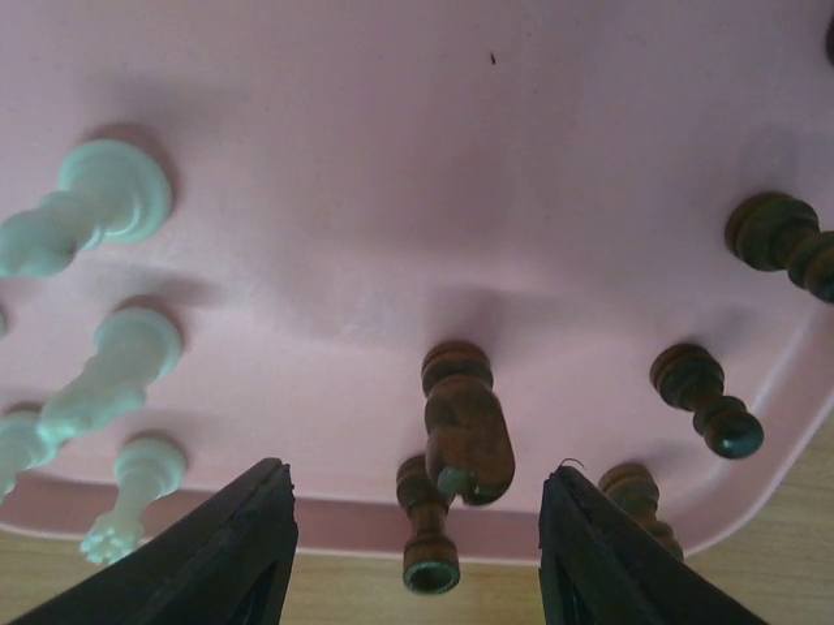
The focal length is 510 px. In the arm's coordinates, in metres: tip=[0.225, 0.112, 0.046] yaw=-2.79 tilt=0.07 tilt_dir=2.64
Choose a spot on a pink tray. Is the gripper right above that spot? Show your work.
Pink tray: pixel (392, 189)
Spot straight below the gripper: (422, 472)
Error right in the image ≈ -0.005 m
Error up in the image ≈ 0.048 m
Image right, in the arm's axes = (cos(yaw), sin(yaw)) = (cos(-2.79), sin(-2.79)) = (-0.939, -0.344)
Image up, in the arm's axes = (-sin(yaw), cos(yaw)) = (0.344, -0.939)
Move = error right · image right + error up · image up = -0.005 · (-0.939, -0.344) + 0.048 · (0.344, -0.939) = (0.021, -0.043) m
New position = tip + move = (0.225, 0.112) + (0.021, -0.043) = (0.246, 0.069) m
Length of the move = √(0.021² + (-0.043)²) = 0.048 m
Lined up (within 0.02 m)? 0.048 ≥ 0.02, so no
